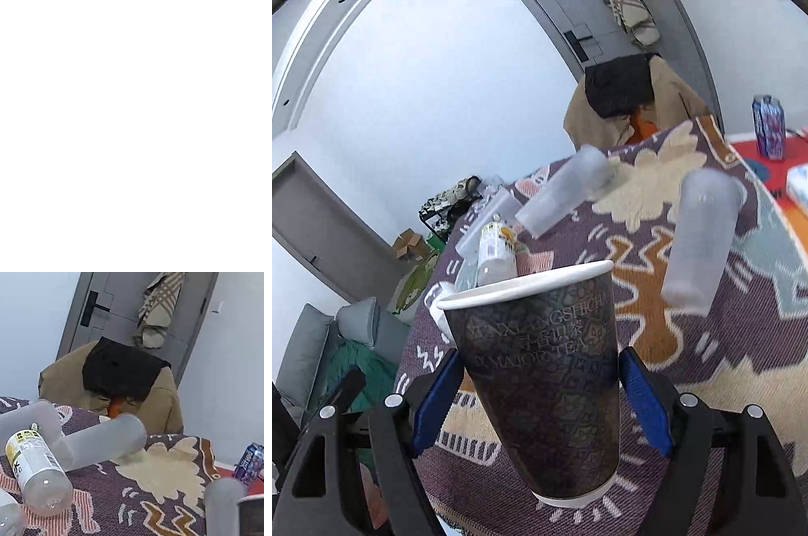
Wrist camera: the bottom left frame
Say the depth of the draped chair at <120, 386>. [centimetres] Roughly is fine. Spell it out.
one hundred eleven centimetres
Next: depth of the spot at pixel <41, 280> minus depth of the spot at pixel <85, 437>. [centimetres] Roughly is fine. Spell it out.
one hundred eleven centimetres
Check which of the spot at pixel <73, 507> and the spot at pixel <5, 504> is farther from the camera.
the spot at pixel <73, 507>
